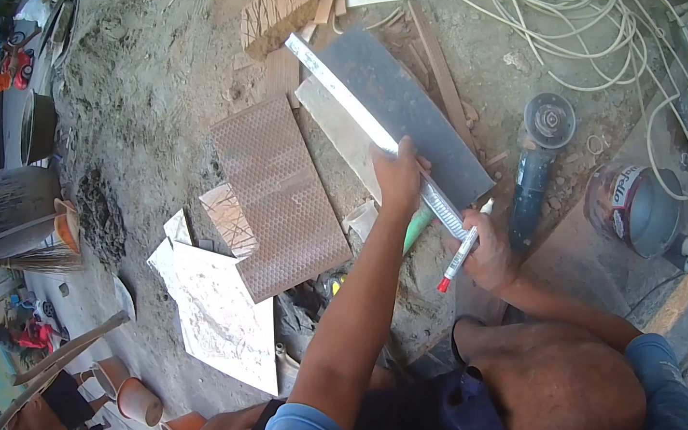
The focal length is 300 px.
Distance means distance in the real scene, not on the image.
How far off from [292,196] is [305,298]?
230mm

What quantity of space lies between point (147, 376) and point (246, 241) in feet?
4.413

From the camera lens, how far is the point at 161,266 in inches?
34.70

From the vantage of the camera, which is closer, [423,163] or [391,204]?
[391,204]

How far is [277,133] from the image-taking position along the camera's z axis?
62.2cm

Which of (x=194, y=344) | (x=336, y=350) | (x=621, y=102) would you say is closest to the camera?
(x=336, y=350)

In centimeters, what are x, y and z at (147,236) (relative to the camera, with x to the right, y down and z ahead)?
(-74.0, 7.1, 93.0)

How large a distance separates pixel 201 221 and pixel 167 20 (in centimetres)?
76.3

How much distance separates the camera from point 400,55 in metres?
0.543

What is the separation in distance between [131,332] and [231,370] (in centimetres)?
84.3

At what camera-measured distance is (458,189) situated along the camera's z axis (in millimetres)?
474

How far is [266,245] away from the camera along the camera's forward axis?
61.8 cm

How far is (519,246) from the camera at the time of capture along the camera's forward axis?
1.547 feet

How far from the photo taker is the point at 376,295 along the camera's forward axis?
0.352 meters

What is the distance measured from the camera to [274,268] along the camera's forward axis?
619mm

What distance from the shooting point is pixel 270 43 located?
0.615m

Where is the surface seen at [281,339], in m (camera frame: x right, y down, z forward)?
(-0.171, 0.322, 0.718)

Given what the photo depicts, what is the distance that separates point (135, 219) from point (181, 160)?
39.2 cm

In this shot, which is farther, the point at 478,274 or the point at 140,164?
the point at 140,164

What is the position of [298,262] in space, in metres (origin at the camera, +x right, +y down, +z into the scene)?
(-0.098, 0.100, 0.624)

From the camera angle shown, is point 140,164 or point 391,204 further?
point 140,164

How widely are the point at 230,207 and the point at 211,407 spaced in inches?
35.46

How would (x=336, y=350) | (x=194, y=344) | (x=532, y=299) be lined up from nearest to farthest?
(x=336, y=350) < (x=532, y=299) < (x=194, y=344)
